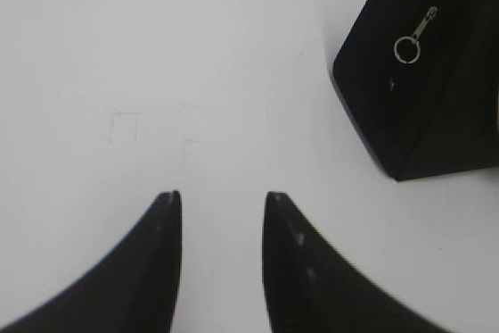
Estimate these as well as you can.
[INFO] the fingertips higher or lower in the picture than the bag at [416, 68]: Lower
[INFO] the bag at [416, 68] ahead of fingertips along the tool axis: 24.9cm
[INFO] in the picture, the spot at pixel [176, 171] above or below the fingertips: Above
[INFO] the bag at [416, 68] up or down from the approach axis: Down
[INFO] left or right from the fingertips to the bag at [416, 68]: Right
